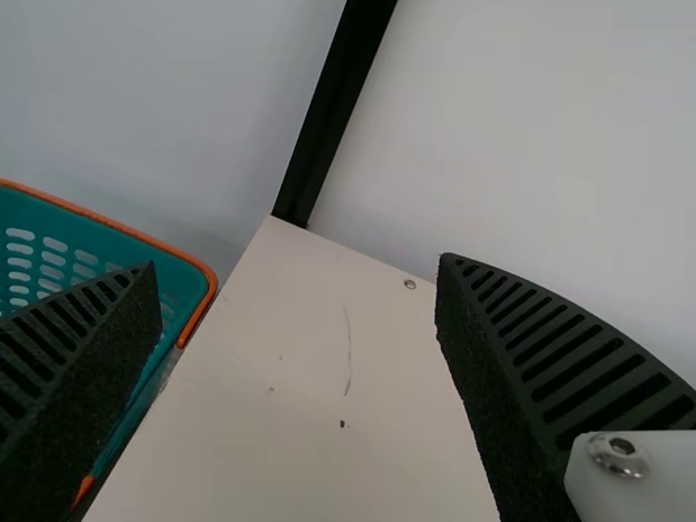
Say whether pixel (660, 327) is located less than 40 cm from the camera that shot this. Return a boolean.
false
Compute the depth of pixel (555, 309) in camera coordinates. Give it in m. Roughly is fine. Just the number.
0.10
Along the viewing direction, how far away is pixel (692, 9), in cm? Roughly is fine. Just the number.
43
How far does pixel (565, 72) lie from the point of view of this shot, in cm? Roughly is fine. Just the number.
47
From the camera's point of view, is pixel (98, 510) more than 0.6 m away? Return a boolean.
false
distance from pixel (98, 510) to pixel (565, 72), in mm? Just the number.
499
